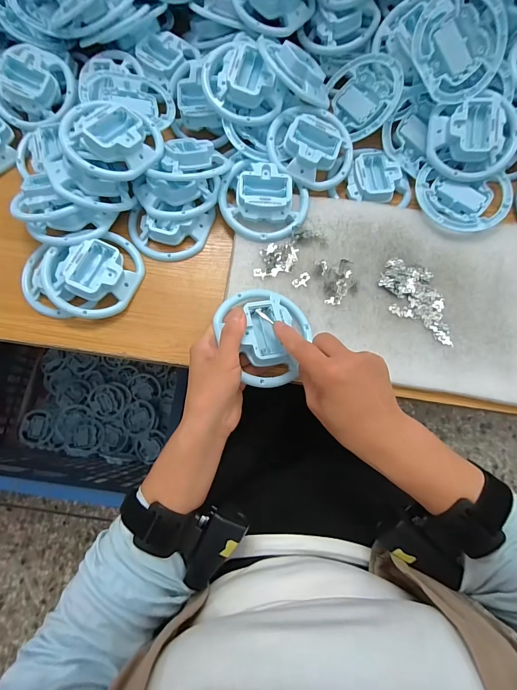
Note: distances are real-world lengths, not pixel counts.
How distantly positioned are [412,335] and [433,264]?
9.1 cm

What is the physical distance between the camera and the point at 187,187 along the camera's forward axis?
372mm

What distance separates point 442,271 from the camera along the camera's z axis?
373mm

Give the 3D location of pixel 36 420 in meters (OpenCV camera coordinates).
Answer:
(-0.665, 0.223, 0.972)

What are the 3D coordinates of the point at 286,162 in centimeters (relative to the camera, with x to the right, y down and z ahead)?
(3.2, -21.3, 38.3)

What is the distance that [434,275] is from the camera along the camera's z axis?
0.371 meters

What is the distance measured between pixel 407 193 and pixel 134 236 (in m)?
0.334

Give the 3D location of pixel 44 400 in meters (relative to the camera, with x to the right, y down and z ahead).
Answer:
(-0.666, 0.170, 1.013)

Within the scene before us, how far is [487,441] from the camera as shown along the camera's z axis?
100.6cm

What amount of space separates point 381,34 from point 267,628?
600 millimetres

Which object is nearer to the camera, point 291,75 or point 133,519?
point 133,519

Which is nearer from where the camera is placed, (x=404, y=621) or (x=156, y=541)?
(x=404, y=621)

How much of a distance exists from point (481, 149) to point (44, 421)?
1161mm

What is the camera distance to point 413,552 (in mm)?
272

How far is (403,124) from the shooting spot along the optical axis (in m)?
0.397

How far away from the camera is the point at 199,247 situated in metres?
0.387

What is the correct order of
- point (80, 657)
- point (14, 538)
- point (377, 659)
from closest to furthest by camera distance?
point (377, 659)
point (80, 657)
point (14, 538)

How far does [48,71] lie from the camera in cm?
39.8

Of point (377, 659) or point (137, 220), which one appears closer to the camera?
point (377, 659)

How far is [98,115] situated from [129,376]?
753 millimetres

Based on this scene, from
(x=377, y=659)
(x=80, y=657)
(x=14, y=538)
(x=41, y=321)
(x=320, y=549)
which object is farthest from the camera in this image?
(x=14, y=538)

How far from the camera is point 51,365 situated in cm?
102.3

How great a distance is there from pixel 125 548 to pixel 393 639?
19.3 centimetres
